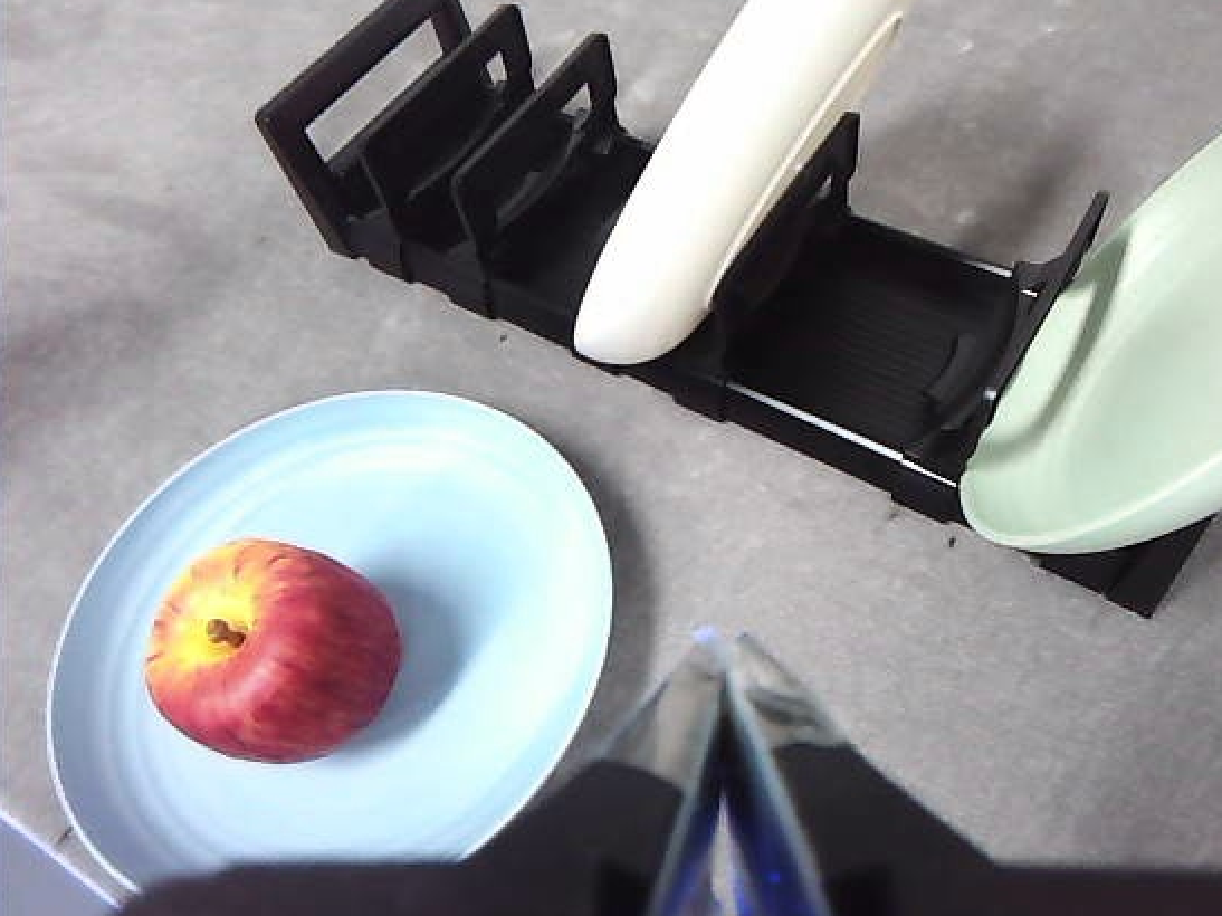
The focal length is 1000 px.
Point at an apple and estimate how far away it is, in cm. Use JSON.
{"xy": [273, 649], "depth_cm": 30.6}
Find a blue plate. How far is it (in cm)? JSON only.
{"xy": [432, 492], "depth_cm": 40.3}
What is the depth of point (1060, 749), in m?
0.34
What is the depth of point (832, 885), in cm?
7.3
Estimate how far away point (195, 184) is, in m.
0.52
